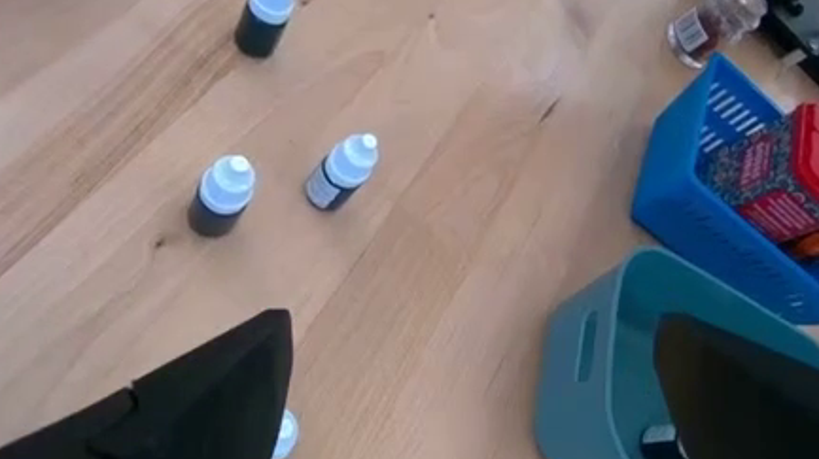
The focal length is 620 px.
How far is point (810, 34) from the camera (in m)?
0.533
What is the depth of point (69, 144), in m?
0.227
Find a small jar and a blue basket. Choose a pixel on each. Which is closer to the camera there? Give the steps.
Small jar: at (731, 12), depth: about 42.6 cm
Blue basket: at (818, 291), depth: about 33.2 cm
Depths: 33.2 < 42.6
Closer: blue basket
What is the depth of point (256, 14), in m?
0.257
